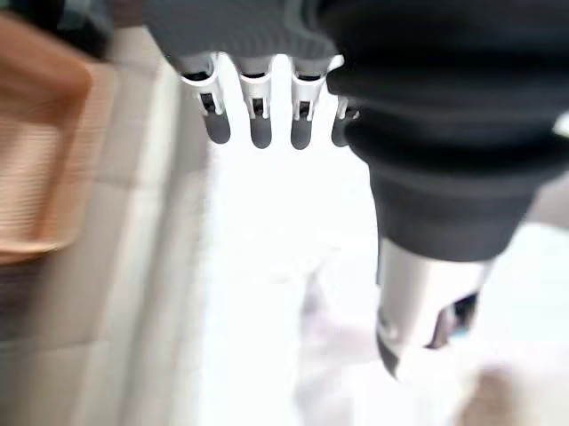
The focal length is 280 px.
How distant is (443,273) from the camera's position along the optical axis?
0.281 ft

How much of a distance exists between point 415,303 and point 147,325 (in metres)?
0.404

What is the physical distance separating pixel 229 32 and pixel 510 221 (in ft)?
0.319

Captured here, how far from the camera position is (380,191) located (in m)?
0.081

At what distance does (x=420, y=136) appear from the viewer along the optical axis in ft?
0.220

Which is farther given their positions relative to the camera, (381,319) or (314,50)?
(381,319)

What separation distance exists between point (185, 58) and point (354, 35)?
0.063 m

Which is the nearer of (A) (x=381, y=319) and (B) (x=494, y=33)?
(B) (x=494, y=33)

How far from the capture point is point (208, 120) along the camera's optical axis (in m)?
0.145

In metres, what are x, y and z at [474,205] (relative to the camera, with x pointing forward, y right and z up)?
(0.068, 0.045, 0.006)

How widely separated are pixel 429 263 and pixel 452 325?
4.8 centimetres

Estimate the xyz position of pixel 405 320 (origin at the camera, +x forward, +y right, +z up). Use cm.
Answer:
(11.8, 4.9, -3.9)

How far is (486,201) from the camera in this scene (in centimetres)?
6.7

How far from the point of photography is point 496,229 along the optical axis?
0.264ft

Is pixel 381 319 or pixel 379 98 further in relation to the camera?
pixel 381 319

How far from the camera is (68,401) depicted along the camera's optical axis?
37.5cm

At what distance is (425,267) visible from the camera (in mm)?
85

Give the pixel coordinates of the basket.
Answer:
(35, 160)
